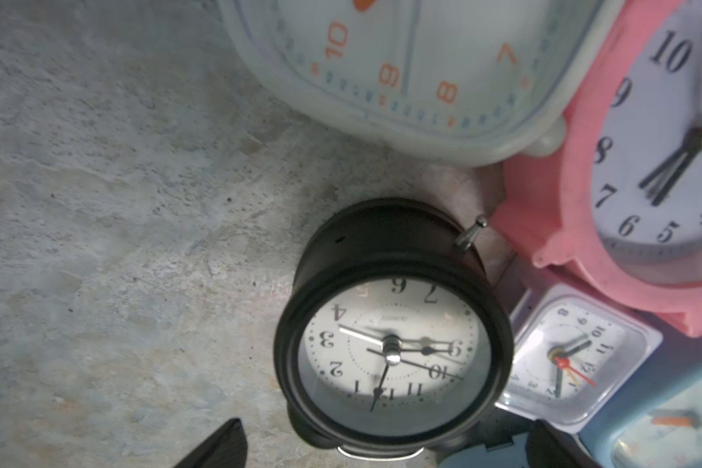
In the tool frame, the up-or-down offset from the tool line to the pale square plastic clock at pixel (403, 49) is four inches up.
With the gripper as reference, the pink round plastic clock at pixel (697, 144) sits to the right.
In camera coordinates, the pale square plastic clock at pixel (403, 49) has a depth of three inches.
